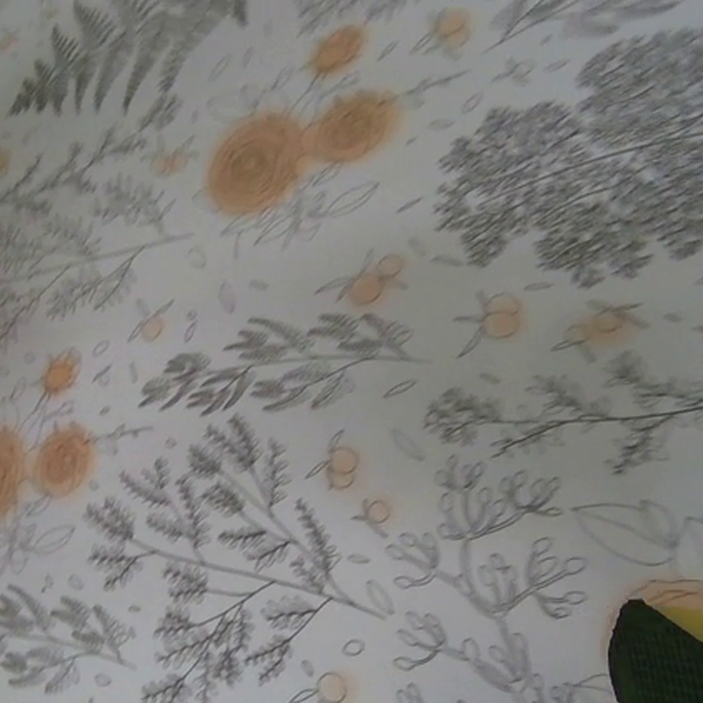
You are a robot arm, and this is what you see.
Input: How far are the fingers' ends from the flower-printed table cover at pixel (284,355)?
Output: About 14.8 centimeters
